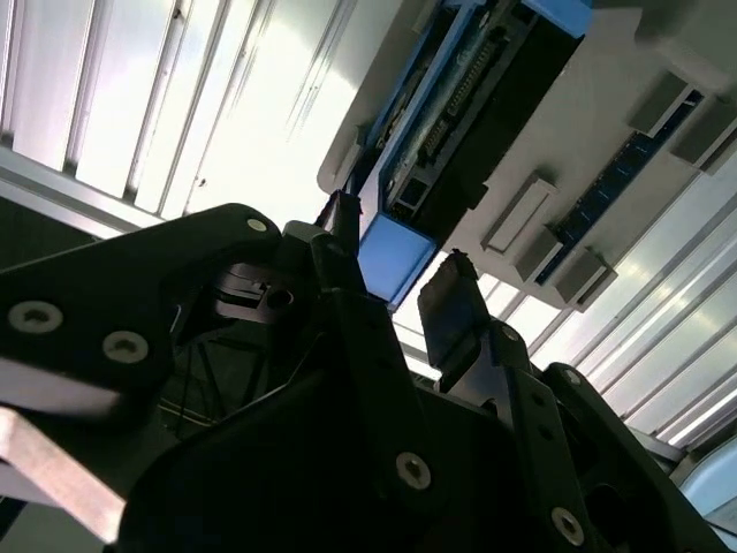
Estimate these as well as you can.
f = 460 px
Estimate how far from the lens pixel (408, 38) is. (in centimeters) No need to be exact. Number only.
25
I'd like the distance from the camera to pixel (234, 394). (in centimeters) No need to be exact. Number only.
144
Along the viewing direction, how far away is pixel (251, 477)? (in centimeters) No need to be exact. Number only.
6
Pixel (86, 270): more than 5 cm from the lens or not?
Yes.
